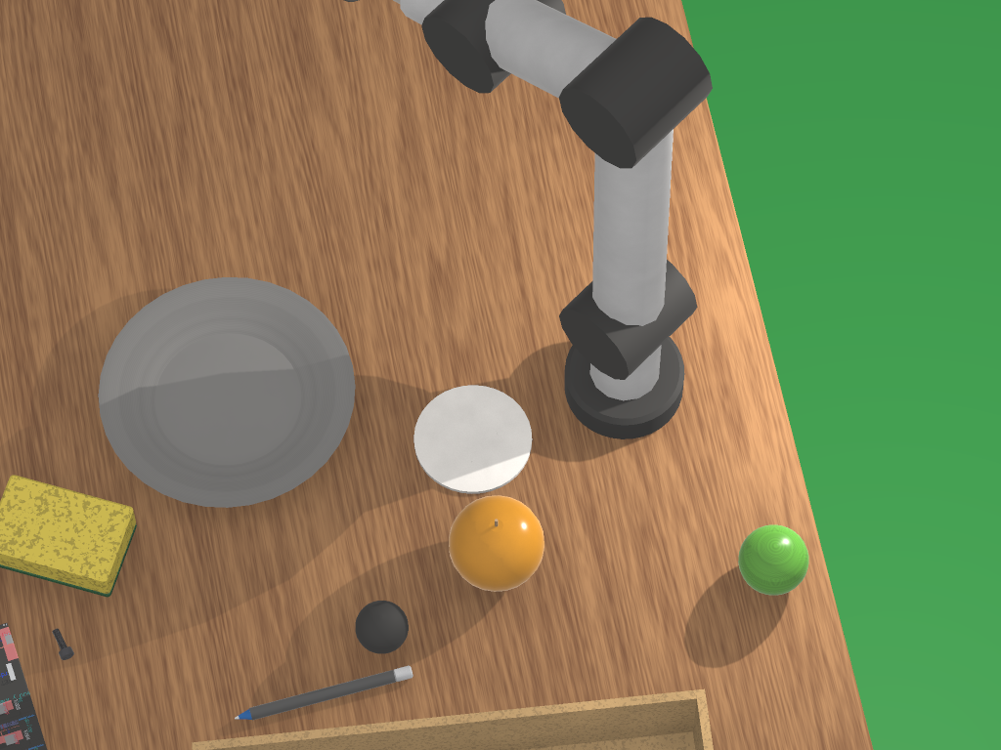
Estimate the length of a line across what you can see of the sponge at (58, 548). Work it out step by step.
Real span ≈ 7.4 cm
Edges: (50, 580), (74, 492)
Span in the image = √((74 − 50)² + (580 − 492)²) = 91 px
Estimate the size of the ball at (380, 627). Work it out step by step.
Real span ≈ 4.2 cm
Edges: (355, 627), (408, 627)
Span in the image = 408 − 355 = 53 px
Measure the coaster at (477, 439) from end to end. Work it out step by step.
Real span ≈ 9.6 cm
Edges: (414, 439), (531, 439)
Span in the image = 531 − 414 = 117 px
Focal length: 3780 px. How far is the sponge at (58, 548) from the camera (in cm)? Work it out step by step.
Depth = focal length × real span / span in the image = 3780 × 7.4 / 91 = 307.4 cm
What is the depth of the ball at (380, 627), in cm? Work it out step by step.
Depth = focal length × real span / span in the image = 3780 × 4.2 / 53 = 299.5 cm
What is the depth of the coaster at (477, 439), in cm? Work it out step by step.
Depth = focal length × real span / span in the image = 3780 × 9.6 / 117 = 310.2 cm
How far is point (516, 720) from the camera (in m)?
2.933
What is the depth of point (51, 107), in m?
3.258
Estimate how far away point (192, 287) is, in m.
3.158
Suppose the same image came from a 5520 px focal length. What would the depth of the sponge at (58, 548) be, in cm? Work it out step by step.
Depth = focal length × real span / span in the image = 5520 × 7.4 / 91 = 448.9 cm
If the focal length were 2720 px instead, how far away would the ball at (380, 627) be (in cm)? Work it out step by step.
Depth = focal length × real span / span in the image = 2720 × 4.2 / 53 = 215.5 cm
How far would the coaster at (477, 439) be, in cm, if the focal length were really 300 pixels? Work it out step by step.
Depth = focal length × real span / span in the image = 300 × 9.6 / 117 = 24.6 cm
